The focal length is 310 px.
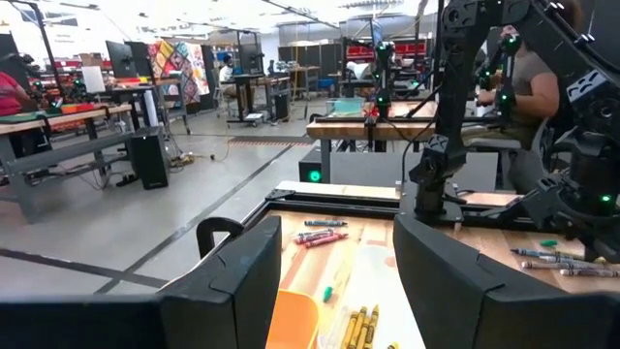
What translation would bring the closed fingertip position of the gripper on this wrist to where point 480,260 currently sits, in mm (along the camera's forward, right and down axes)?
(-38, 29, 0)

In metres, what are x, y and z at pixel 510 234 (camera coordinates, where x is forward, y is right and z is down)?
(0.604, 0.385, 0.111)

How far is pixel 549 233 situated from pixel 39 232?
10.836 ft

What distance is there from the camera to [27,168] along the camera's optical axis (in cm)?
260.8

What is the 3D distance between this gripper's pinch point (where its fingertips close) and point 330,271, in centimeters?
44.5

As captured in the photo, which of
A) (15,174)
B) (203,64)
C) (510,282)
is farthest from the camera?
(203,64)

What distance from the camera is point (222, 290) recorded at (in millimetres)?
58

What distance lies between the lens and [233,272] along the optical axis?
6.5 cm

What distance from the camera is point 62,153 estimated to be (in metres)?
2.89

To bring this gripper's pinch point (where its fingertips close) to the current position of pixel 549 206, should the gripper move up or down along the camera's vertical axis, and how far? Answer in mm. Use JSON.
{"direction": "down", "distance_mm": 26}

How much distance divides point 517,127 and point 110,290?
2.47 meters

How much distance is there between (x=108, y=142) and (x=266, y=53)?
124.44 inches

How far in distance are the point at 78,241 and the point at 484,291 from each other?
9.609ft

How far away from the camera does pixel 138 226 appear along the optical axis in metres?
2.54

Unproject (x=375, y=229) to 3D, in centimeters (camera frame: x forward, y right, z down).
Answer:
(65.4, 13.2, 10.9)

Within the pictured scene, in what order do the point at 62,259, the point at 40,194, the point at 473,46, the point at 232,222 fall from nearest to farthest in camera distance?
the point at 473,46 → the point at 232,222 → the point at 62,259 → the point at 40,194

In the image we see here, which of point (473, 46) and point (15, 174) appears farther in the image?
point (15, 174)

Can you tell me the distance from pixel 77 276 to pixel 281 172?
6.871 ft

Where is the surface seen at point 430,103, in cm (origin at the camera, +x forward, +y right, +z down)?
(202.2, 76.6, -47.7)

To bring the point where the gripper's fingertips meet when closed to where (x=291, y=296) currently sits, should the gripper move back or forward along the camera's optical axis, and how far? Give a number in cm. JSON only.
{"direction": "forward", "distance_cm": 25.9}

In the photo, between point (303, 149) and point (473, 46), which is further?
point (303, 149)

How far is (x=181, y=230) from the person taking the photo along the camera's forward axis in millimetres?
2431

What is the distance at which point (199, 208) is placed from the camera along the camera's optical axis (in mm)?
2778

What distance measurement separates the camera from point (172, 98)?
5.50 meters

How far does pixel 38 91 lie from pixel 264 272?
4346 millimetres

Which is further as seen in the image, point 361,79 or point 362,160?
point 361,79

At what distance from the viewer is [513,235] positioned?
1.980 ft
